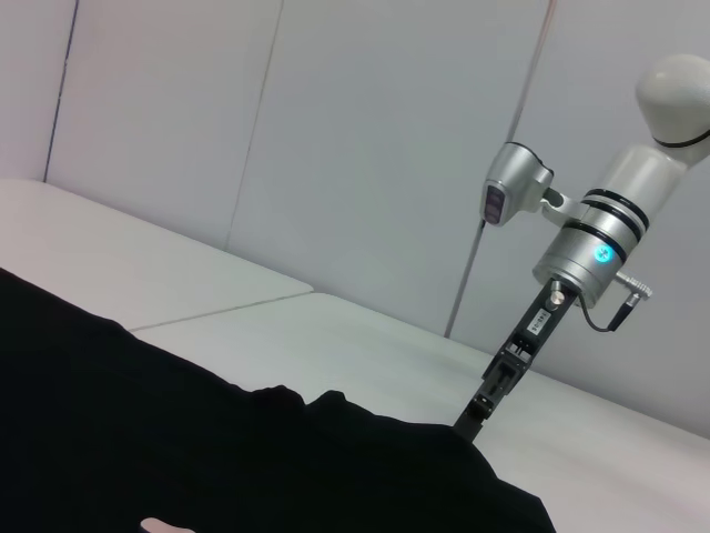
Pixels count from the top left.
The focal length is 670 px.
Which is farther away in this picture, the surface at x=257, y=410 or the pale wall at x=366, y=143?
the pale wall at x=366, y=143
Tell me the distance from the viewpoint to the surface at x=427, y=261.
88.4 cm
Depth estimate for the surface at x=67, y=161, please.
110.8 cm
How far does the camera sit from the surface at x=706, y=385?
76.9 cm
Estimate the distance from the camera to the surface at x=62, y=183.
111.9 cm
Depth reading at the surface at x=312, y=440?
48.0 cm
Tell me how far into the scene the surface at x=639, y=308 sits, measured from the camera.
78.8 cm
